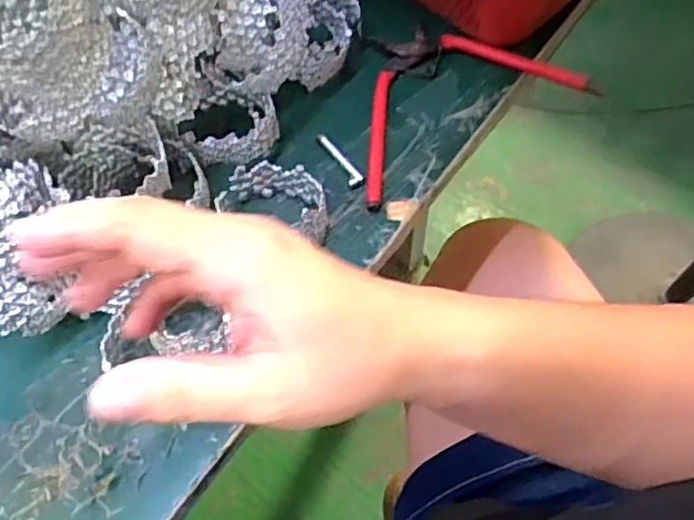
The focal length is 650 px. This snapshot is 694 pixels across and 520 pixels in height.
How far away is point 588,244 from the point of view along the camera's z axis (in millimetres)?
1137

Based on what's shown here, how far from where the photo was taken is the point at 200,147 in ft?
1.207

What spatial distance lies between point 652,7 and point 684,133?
0.338m

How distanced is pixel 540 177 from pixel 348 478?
643mm

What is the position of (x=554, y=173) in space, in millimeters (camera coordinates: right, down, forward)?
(384, -160, 1201)

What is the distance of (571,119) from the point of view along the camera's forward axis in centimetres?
117.0

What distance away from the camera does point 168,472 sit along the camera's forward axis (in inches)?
12.17

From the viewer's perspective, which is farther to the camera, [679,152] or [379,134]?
[679,152]

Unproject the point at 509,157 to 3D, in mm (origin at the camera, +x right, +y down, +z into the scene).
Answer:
(299, -189, 1193)

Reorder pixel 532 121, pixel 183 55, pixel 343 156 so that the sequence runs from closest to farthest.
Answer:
pixel 183 55 < pixel 343 156 < pixel 532 121

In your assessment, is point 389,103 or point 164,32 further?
point 389,103

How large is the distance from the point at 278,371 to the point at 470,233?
0.385 m

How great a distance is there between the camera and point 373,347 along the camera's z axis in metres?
0.209

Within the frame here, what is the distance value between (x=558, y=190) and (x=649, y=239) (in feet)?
0.683

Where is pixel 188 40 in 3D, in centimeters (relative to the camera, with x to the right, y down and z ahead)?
(-8.3, -11.5, 34.0)

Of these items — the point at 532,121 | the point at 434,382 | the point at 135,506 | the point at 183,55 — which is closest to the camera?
the point at 434,382

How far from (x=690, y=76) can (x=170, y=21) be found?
4.061ft

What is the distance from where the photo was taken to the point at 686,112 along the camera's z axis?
119.2 cm

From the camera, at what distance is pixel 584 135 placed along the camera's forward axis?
3.839 ft

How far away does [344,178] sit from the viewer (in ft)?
1.256

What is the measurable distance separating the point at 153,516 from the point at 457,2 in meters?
0.339

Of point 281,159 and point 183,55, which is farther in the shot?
point 281,159

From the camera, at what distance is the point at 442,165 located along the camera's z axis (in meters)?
0.388
